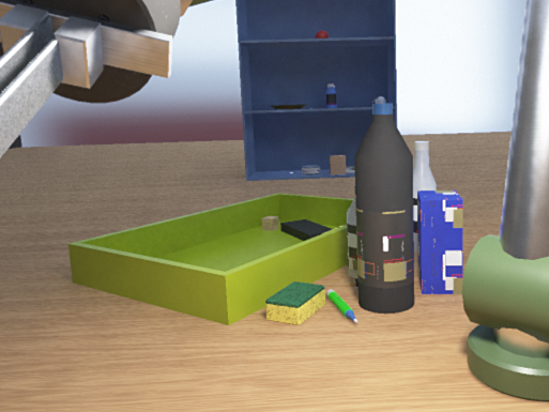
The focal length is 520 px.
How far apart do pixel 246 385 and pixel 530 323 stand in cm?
31.8

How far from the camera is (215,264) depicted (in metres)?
1.067

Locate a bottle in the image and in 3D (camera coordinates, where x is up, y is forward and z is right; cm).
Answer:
(384, 216), at (-1.6, 73.7, 16.0)

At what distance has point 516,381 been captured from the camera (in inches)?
20.28

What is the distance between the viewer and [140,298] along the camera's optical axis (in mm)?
898

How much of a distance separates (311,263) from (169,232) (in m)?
0.386

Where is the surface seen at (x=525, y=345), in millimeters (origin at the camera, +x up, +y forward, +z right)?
(-151, 531, 270)

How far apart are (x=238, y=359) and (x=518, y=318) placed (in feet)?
1.120

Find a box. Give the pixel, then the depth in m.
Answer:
[303,229], 1.226 m

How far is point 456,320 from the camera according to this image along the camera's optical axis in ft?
2.361

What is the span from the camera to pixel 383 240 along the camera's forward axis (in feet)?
2.440

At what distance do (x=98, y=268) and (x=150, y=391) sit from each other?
40.0 cm

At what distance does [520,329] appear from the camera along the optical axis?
1.735 ft

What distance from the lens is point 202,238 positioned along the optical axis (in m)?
1.243

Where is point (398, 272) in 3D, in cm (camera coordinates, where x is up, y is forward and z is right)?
(-9.9, 75.3, 18.4)

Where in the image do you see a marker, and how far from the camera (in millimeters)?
(340,305), 777 millimeters

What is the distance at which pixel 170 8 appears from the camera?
275 millimetres
